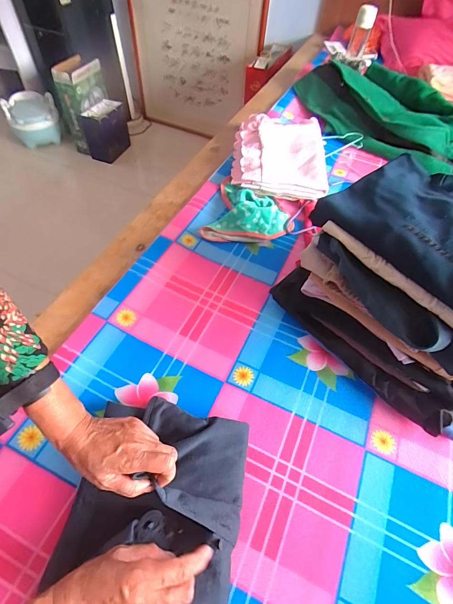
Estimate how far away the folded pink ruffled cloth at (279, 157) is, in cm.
91.9
